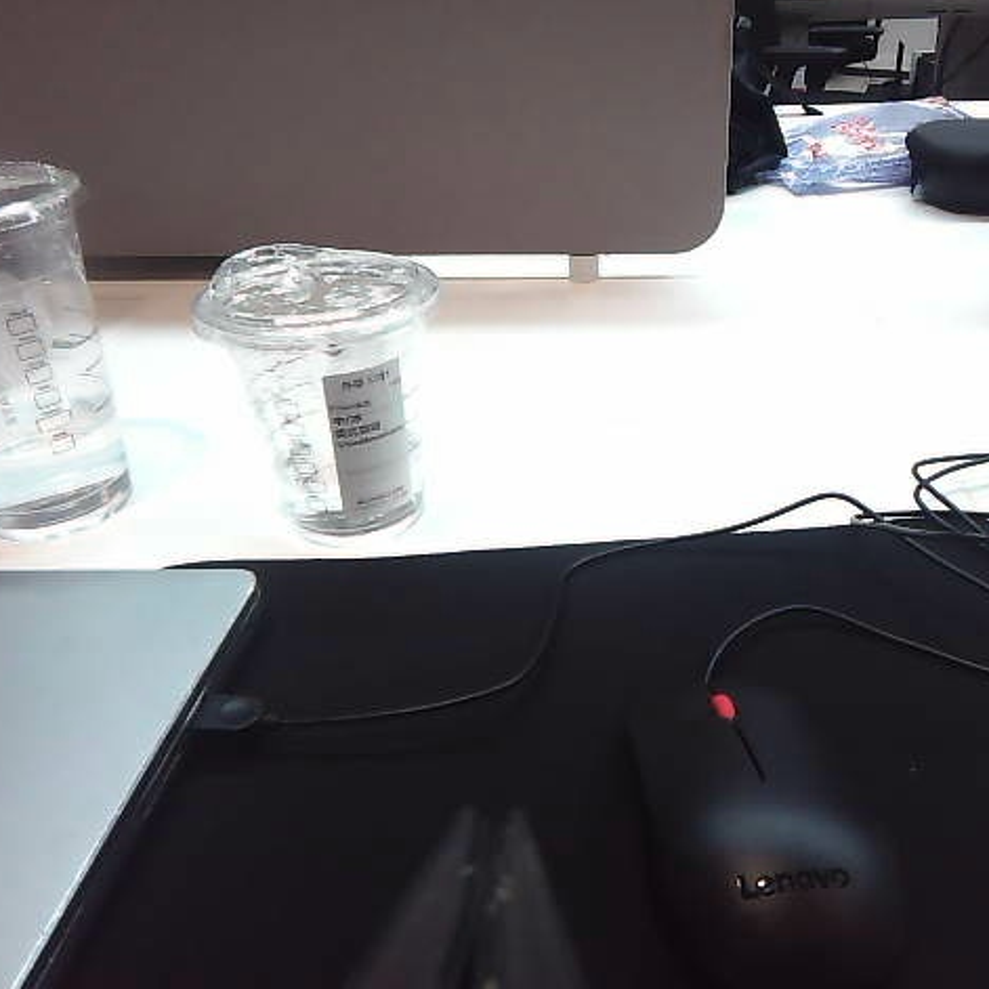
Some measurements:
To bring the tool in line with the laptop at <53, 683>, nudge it left.
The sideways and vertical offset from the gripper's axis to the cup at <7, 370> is 22.8 centimeters to the left and 8.0 centimeters down.
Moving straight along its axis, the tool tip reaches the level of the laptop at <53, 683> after 16.1 centimeters.
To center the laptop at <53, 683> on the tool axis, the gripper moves 16.4 centimeters to the left and 13.3 centimeters down.
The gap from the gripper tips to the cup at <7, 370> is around 37.2 centimeters.
